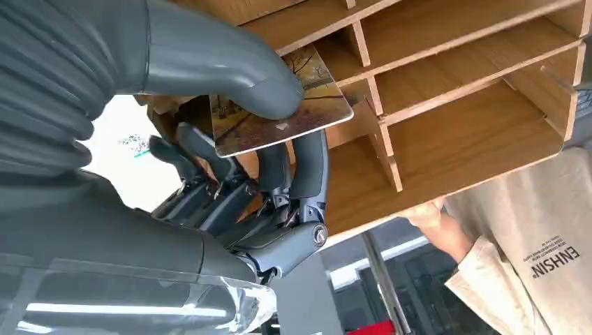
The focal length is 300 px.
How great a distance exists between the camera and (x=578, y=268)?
1.889 ft

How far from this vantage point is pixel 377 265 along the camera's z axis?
1.323m

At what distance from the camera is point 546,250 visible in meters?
0.615

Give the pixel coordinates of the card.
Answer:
(300, 124)

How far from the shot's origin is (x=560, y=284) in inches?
23.06

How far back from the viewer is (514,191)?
0.677 meters

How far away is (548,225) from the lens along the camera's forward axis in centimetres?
62.4

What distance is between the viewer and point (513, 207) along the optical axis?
0.669 m

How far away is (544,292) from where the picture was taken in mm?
602
